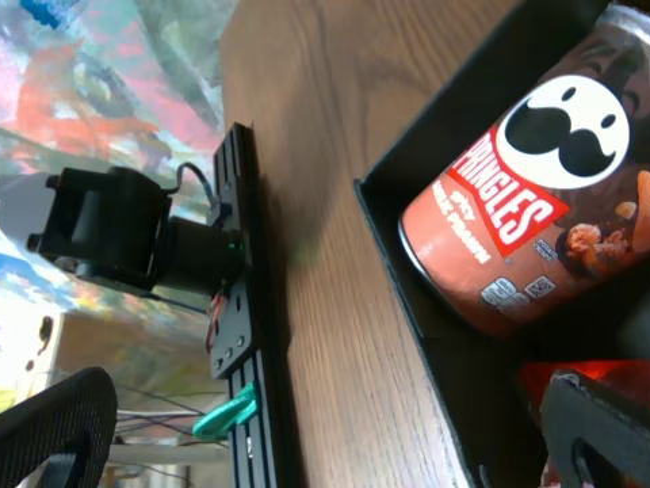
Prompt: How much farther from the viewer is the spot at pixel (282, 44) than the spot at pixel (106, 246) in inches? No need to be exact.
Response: Roughly 8 in

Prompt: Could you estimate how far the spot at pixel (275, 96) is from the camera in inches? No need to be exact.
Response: Roughly 20 in

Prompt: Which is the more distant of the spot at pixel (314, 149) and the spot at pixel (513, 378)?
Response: The spot at pixel (314, 149)

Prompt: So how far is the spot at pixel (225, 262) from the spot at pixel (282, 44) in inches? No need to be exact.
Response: Roughly 12 in

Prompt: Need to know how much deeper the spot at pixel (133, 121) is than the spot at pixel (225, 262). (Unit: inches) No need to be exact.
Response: Roughly 22 in

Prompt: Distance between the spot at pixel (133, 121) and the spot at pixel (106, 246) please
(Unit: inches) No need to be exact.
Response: Roughly 28 in

